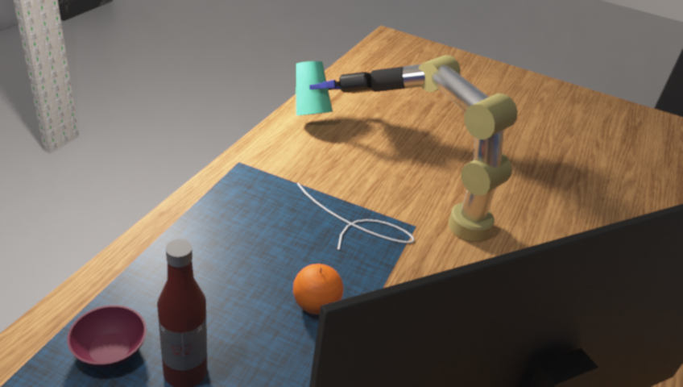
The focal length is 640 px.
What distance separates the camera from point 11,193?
229.8 cm

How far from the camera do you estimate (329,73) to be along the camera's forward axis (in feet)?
5.358

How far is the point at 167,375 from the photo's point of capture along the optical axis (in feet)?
2.803

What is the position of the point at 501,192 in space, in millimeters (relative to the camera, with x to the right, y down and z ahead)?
(328, -2, 1310)

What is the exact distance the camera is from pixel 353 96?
1.555m

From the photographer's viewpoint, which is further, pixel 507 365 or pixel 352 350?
pixel 507 365

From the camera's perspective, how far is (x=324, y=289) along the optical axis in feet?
3.120

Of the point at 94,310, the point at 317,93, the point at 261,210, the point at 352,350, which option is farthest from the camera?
the point at 317,93

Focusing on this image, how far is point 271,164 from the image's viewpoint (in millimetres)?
1292

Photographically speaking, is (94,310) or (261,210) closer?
(94,310)

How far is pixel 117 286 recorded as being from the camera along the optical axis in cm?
99.1

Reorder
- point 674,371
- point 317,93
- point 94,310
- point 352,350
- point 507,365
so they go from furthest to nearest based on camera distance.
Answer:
point 317,93, point 94,310, point 674,371, point 507,365, point 352,350

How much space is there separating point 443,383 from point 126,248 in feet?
2.232

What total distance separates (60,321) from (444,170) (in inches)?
31.06

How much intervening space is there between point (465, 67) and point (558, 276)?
4.303 ft

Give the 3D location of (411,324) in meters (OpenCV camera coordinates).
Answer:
(0.051, 0.096, 0.467)

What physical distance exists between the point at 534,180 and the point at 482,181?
1.025 ft

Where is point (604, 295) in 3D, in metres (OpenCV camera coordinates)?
(0.241, 0.093, 0.586)

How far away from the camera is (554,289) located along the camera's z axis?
0.535 metres

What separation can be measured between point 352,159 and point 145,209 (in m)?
1.228

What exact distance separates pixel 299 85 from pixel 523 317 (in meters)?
0.928

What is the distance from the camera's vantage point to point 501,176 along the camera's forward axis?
110.5cm
